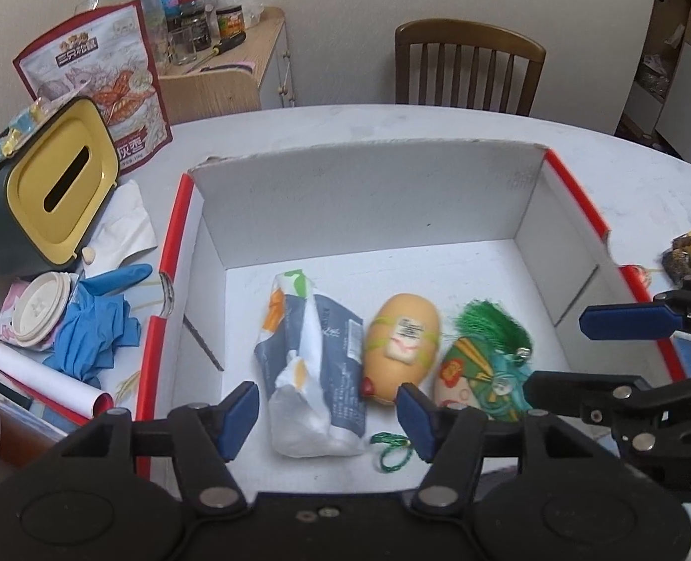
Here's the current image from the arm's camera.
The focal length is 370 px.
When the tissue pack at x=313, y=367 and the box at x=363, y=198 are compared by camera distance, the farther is the box.
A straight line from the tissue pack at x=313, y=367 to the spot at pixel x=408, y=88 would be 97.8 centimetres long.
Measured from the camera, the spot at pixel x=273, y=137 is 44.9 centimetres away.
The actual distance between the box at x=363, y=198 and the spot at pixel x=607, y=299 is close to 19.1 centimetres.
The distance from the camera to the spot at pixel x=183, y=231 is 20.8 centimetres.
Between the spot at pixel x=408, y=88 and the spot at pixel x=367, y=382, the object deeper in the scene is the spot at pixel x=408, y=88.
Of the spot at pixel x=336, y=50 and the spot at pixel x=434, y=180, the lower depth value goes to the spot at pixel x=434, y=180.
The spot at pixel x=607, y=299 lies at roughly 20.2 centimetres from the camera.
